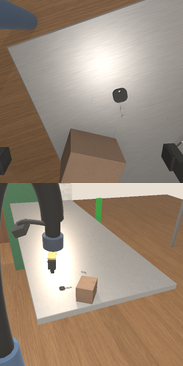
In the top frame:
In this image, the depth of the key is roughly 295 millimetres.
The side offset from the fingertips to the box works out to 7 millimetres right.
To grasp the key, the jaws have to slide right.
The separation between the fingertips and the bolt measures 269 millimetres.
Seen from the camera, the box lies at a depth of 254 millimetres.
